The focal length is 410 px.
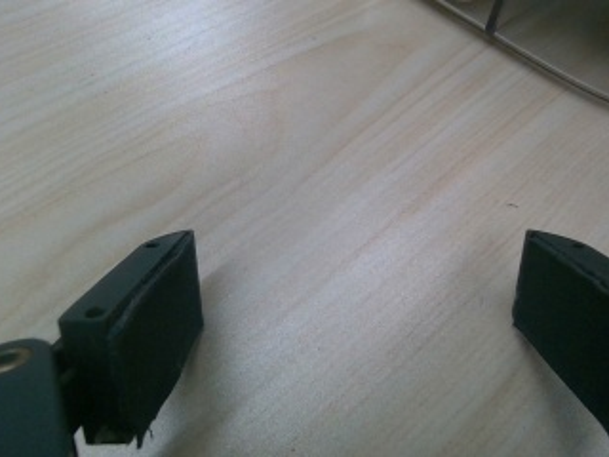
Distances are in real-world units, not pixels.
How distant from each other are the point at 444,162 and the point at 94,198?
0.11m

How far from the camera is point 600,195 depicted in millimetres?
120

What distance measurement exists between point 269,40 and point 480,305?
0.391 feet

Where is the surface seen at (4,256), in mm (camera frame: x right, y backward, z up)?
(-83, -115, -8)

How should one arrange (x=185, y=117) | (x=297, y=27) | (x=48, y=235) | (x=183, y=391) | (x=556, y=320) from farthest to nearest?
(x=297, y=27) → (x=185, y=117) → (x=48, y=235) → (x=183, y=391) → (x=556, y=320)

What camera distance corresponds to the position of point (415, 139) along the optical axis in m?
0.13

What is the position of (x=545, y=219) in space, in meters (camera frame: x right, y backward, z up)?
(0.069, -0.116, 0.002)

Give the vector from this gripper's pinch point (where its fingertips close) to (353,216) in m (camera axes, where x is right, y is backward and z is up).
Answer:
(0.001, -0.005, 0.011)

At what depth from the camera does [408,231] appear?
0.380 ft

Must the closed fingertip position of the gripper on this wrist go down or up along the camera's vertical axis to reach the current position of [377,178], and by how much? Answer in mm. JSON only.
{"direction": "up", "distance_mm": 23}

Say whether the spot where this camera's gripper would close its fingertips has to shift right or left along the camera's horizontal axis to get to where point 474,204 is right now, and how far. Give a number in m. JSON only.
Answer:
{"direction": "right", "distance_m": 0.037}

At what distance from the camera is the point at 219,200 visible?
0.12 meters

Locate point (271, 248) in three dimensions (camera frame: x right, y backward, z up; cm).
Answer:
(-0.9, -11.4, -0.6)

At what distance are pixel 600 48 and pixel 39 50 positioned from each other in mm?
209

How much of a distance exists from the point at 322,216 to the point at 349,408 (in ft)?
0.17

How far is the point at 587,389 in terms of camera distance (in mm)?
69

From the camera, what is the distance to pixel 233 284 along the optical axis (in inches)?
4.31

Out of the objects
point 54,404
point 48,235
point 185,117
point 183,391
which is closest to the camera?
point 54,404

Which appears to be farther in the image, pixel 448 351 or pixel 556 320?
pixel 448 351

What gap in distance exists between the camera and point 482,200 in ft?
0.39

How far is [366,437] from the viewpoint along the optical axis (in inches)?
3.60

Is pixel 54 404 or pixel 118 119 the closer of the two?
pixel 54 404

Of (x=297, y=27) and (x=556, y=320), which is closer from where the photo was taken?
(x=556, y=320)

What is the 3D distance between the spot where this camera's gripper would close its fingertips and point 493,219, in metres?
0.04

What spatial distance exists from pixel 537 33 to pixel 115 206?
0.16 m

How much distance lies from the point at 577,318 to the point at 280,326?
6.4 cm

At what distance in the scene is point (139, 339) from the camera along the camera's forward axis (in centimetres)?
6.6
